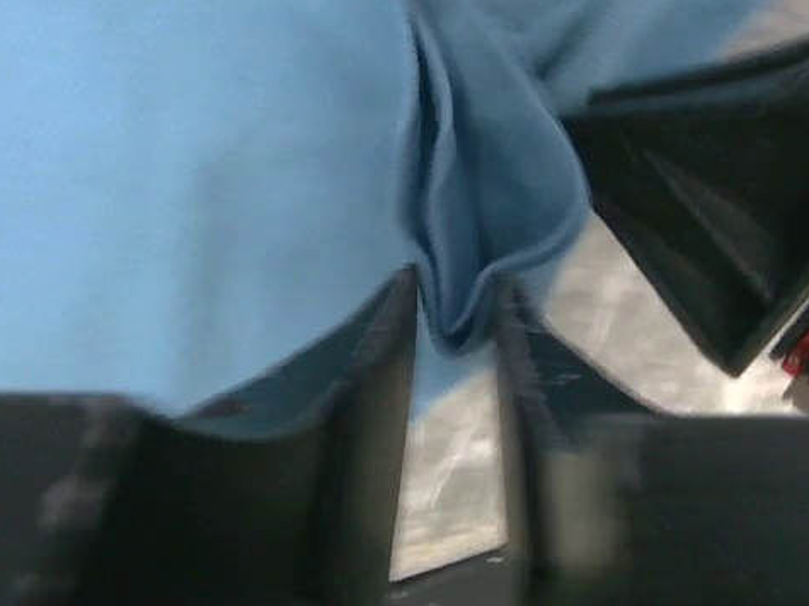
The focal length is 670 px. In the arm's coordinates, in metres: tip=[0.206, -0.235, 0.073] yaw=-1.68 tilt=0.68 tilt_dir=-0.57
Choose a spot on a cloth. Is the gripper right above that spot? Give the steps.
Cloth: pixel (269, 45)
Going straight down, the gripper lands at: (442, 270)
Error right in the picture ≈ -0.035 m
Error up in the picture ≈ 0.052 m
Picture right, in the arm's axes = (cos(yaw), sin(yaw)) = (cos(-1.68), sin(-1.68)) = (-0.109, -0.994)
Picture up, in the arm's axes = (-sin(yaw), cos(yaw)) = (0.994, -0.109)
Move = error right × picture right + error up × picture up = -0.035 × (-0.109, -0.994) + 0.052 × (0.994, -0.109) = (0.056, 0.029) m
New position = tip + move = (0.206, -0.235) + (0.056, 0.029) = (0.262, -0.206) m
Distance to move = √(0.056² + 0.029²) = 0.063 m
Lined up (within 0.02 m)? 0.063 ≥ 0.02, so no
